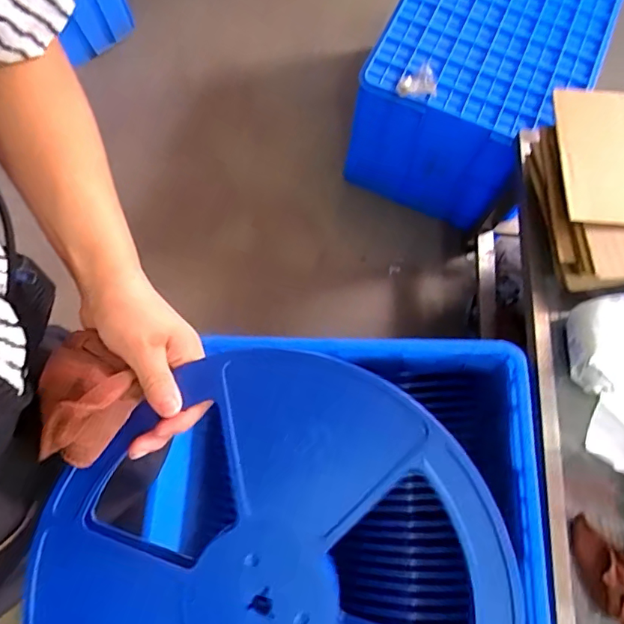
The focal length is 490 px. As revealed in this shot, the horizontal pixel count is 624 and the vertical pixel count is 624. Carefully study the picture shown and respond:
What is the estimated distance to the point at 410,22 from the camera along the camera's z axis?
1.023 m

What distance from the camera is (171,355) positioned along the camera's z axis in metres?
0.354

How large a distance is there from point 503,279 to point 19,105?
3.774ft

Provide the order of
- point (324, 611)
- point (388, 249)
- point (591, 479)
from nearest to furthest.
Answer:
point (324, 611) < point (591, 479) < point (388, 249)

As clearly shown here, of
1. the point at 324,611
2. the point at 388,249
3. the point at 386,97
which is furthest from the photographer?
the point at 388,249

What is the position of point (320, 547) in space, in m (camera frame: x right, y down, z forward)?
(0.006, 0.155, 0.333)

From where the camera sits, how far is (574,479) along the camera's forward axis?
0.761 meters

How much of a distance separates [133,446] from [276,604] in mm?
139

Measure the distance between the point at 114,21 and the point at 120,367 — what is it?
151.3cm

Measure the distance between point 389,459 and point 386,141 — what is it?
3.276ft

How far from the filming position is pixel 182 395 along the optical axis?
353mm

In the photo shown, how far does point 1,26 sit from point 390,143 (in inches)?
40.03

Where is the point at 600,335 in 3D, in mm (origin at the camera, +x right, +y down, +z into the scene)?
(446, 35, 760)

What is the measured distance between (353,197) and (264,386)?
1341mm

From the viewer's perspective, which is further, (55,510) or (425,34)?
(425,34)

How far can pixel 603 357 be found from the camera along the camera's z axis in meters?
0.765

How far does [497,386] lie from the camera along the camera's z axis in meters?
0.844

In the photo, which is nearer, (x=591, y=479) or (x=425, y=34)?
(x=591, y=479)

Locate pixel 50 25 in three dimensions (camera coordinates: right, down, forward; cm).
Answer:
(-17.2, -18.9, 30.6)

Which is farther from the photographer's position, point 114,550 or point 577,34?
point 577,34

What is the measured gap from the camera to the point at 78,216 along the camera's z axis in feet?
1.126

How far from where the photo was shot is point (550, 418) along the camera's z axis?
31.58 inches

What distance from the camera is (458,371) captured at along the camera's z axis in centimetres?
87.4
